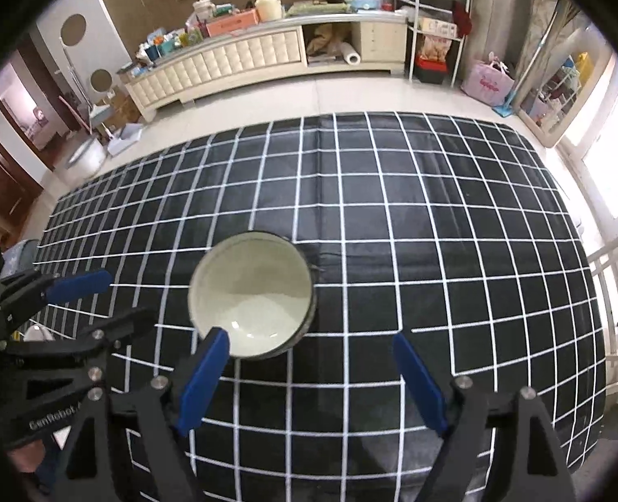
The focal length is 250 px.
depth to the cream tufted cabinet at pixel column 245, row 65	111.4 cm
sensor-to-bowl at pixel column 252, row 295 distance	23.3 cm
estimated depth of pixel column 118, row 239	30.6 cm
